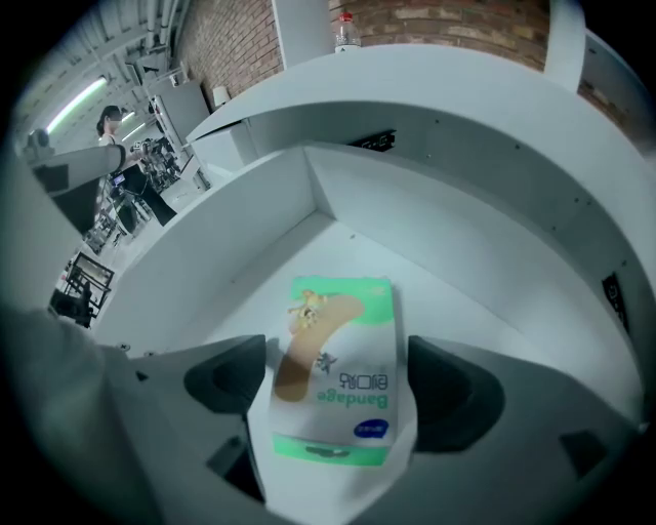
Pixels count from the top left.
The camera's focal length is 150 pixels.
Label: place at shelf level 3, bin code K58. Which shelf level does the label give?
The label gives shelf level 3.
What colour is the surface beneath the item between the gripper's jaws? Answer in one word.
White
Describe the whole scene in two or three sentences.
A gripper with two dark-tipped jaws is positioned around a green and white bandage packet inside a white open drawer. Behind the white furniture there is a brick wall and a bottle with a red cap. On the left, a person in a dark cap can be seen in a cluttered room with bright ceiling lights.
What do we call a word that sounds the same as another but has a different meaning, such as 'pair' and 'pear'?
Such a word is called a homophone.
Tell me the distance between the camera and the point at x=283, y=271. Use mm. A rough figure will do. Answer in a sentence.
The distance between the camera and the point at x=283, y=271 comes out to 141 mm.
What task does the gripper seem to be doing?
Picking up or placing a bandage packet
